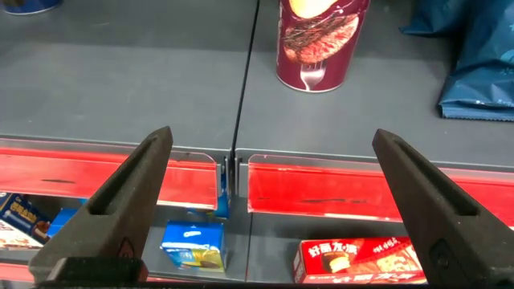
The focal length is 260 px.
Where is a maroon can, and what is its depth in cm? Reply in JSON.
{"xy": [320, 23], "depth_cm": 20.2}
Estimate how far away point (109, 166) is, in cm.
20.5
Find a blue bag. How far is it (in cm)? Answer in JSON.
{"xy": [477, 99], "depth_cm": 21.6}
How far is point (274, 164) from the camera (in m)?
0.20
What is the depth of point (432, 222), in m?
0.08
